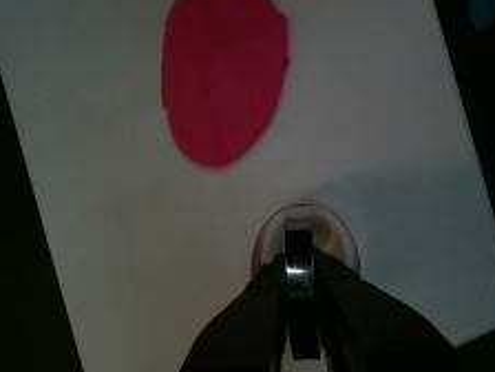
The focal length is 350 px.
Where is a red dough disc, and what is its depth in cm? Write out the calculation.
Pixel: (228, 63)
Opposite edges: (162, 67), (286, 67)
Size in the image = 286 - 162 = 124 px
Real size ~ 7.8 cm
Distance from the camera = focal length * real size / size in the image = 350 * 7.8 / 124 = 22.0 cm
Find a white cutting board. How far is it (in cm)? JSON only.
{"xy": [374, 102], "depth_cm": 21.3}
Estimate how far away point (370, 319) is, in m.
0.088
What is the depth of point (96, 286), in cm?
22.4
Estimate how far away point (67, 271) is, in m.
0.225
